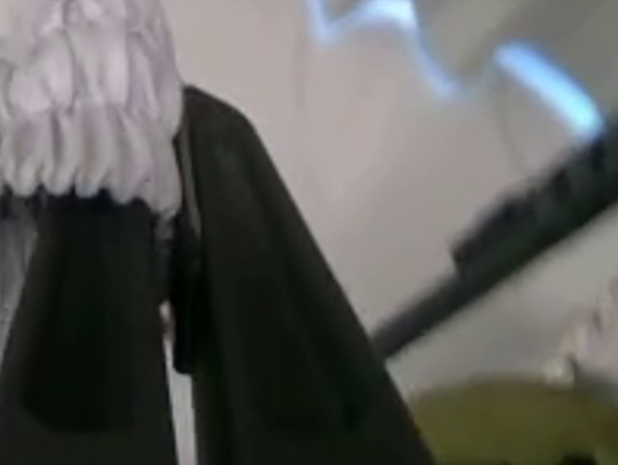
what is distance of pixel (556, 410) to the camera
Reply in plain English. Somewhere near 0.55 m.
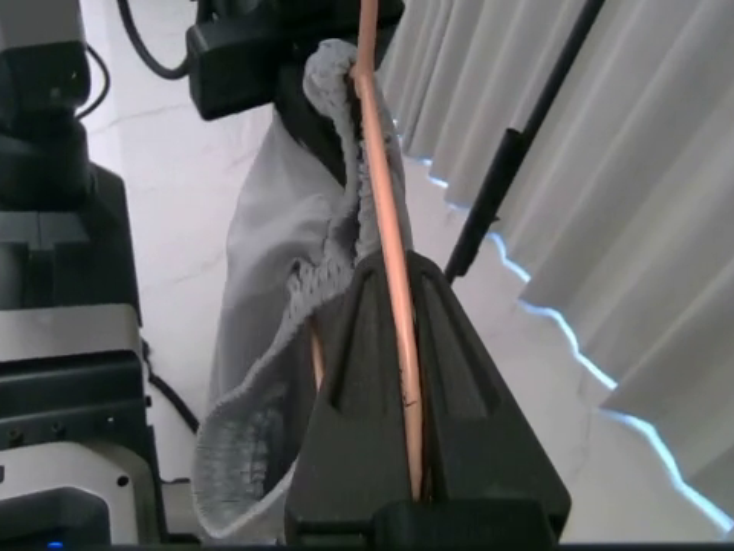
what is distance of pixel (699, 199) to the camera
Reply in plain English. Somewhere near 1.17 m.
